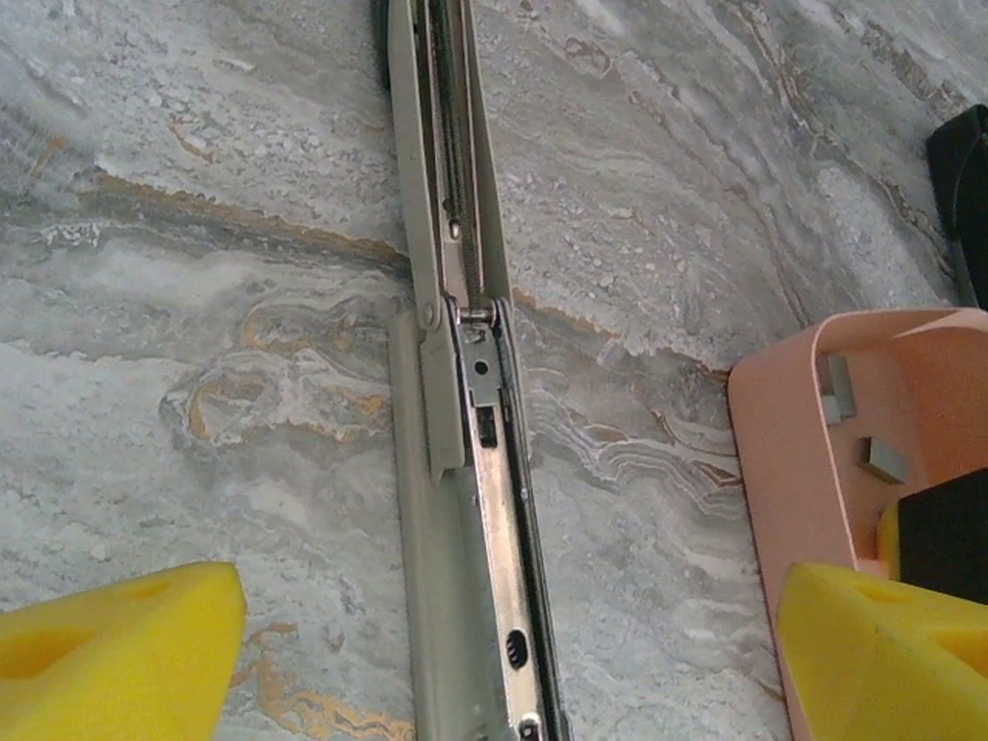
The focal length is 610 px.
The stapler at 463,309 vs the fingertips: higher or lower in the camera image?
higher
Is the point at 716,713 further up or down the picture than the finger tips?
down
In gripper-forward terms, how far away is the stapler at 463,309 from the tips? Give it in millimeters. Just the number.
87
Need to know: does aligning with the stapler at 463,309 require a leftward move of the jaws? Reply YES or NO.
YES
